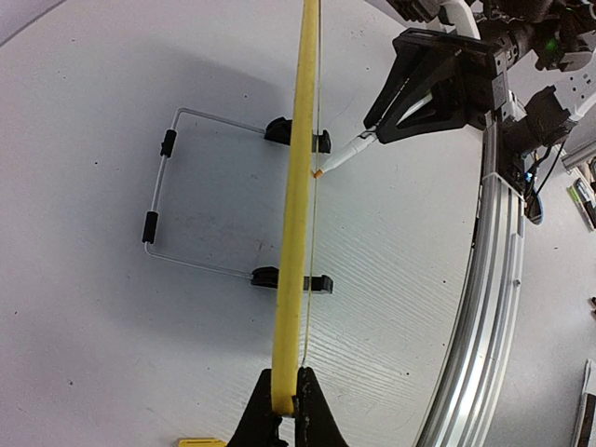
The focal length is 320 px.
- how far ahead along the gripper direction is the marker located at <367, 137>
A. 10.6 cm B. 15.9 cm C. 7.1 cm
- B.
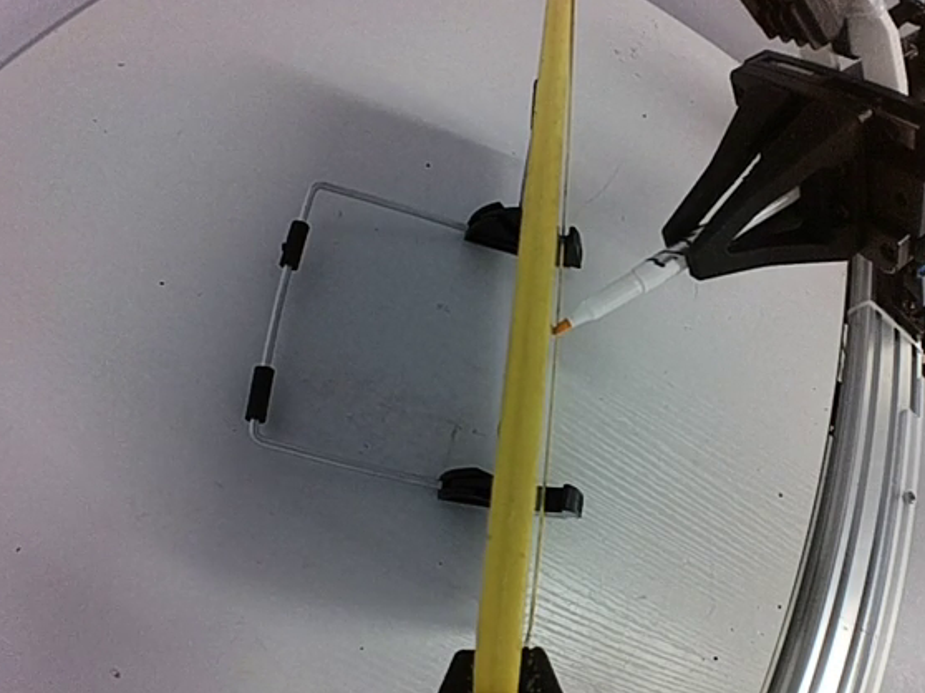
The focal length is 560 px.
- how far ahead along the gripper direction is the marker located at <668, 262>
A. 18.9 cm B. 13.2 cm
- B.
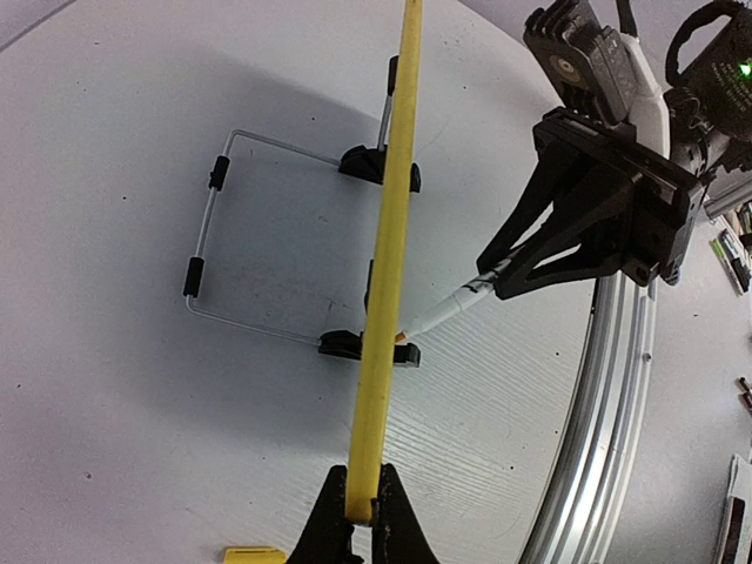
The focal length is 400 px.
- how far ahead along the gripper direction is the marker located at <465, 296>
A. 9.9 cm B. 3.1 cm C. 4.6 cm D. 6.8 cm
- A.
